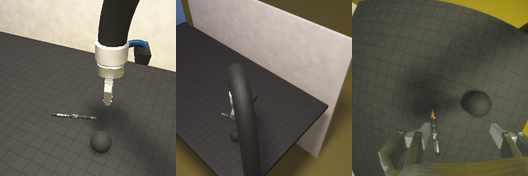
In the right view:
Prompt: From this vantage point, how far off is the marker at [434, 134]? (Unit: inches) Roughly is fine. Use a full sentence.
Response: From the lens, the marker at [434, 134] is about 10 inches away.

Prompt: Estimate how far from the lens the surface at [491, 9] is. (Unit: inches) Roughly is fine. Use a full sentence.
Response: Judging by eye, the surface at [491, 9] is 32 inches from the camera.

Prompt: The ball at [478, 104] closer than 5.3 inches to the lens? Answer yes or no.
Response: no

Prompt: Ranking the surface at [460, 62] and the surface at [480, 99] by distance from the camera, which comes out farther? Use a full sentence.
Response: Between the surface at [460, 62] and the surface at [480, 99], the object deeper in the scene is the surface at [460, 62].

